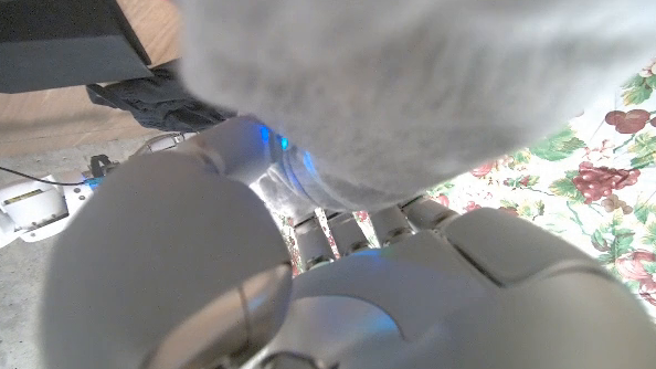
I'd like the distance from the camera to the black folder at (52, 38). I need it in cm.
Approximately 20.0 cm
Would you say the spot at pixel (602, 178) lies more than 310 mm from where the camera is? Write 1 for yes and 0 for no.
1
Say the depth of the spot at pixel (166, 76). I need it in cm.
Approximately 31.9 cm
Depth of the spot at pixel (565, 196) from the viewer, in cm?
Approximately 53.7 cm
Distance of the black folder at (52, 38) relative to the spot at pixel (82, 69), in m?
Approximately 0.050 m
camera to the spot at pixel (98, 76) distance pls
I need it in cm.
Approximately 26.7 cm
